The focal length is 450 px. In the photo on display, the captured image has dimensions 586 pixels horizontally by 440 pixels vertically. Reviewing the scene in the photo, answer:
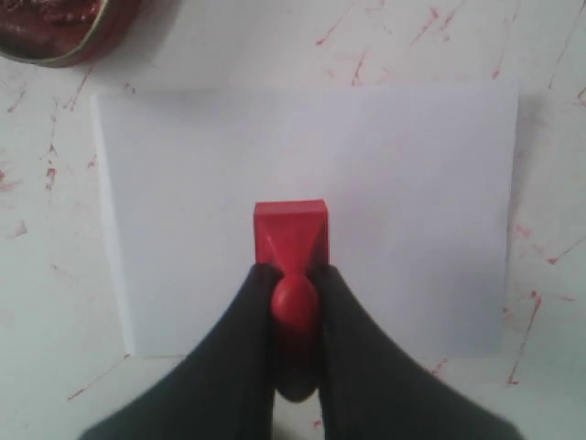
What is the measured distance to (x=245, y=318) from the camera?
9.1 cm

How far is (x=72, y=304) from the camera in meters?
0.18

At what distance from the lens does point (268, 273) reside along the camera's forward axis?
113mm

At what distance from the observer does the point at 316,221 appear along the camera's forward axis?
4.47 inches

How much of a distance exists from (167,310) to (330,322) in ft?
0.36

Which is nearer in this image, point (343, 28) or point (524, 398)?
point (343, 28)

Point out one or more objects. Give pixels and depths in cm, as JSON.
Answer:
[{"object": "small red stamp", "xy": [291, 240], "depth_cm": 11.2}, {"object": "white paper", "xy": [403, 211], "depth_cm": 16.9}]

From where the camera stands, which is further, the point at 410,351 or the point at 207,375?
the point at 410,351

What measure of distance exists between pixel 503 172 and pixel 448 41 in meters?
0.05

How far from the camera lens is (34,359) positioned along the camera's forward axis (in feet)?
0.62

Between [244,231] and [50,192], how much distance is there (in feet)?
0.25

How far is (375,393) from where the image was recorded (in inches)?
2.62

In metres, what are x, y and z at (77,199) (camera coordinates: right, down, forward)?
(-0.083, -0.001, 0.176)

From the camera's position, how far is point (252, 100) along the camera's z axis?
0.543ft

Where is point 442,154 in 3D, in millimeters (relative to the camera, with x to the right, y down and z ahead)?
(55, -17, 165)

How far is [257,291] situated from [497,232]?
107 millimetres

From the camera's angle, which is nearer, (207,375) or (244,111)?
(207,375)

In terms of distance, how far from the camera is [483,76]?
0.16 m
